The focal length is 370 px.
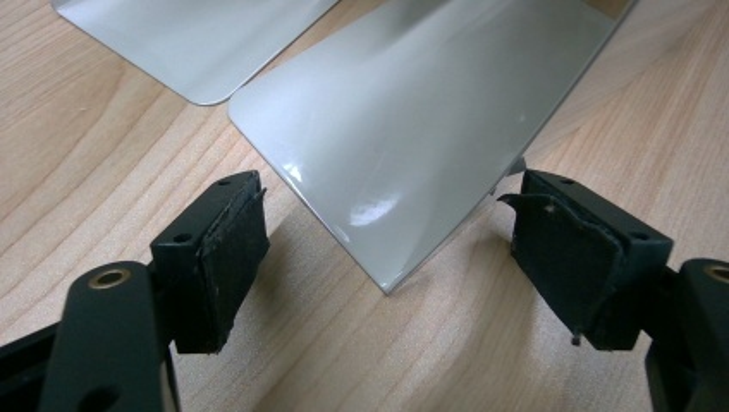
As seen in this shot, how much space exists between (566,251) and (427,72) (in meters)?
0.08

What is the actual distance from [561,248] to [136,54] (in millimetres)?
151

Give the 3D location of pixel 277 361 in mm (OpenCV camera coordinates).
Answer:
(-21, 39, 92)

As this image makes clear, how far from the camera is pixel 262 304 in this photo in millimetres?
98

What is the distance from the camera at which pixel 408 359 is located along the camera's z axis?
3.62 inches

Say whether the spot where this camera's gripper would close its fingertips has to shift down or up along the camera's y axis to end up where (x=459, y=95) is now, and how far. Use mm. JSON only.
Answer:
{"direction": "up", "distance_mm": 42}

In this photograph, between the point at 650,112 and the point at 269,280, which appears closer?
the point at 269,280

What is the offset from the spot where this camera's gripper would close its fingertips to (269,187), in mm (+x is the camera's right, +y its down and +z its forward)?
(-39, -12, 0)

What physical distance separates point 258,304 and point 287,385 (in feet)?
0.07

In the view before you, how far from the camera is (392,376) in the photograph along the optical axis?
0.296 ft

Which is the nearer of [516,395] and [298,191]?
[516,395]

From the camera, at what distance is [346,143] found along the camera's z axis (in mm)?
119

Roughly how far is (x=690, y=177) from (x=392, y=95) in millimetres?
96

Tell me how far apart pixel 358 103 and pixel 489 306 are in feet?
0.25

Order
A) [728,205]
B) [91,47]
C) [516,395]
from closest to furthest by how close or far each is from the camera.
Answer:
[516,395]
[728,205]
[91,47]

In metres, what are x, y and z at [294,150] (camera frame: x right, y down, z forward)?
(-0.021, -0.017, 0.117)

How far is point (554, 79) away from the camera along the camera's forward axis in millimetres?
129

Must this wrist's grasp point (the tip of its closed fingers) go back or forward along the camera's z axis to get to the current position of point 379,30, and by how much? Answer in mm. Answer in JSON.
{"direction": "forward", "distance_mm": 27}

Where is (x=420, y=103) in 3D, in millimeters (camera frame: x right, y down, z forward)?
(18, -32, 118)

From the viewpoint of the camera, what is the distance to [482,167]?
11.1cm

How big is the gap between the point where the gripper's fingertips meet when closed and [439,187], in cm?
1.7

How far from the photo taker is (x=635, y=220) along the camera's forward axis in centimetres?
6.6

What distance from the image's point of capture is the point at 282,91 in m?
0.13

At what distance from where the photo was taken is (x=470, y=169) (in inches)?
4.48

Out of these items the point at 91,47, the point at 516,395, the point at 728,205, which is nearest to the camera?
the point at 516,395

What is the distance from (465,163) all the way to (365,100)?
4.0 centimetres

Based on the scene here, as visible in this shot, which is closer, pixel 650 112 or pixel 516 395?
pixel 516 395
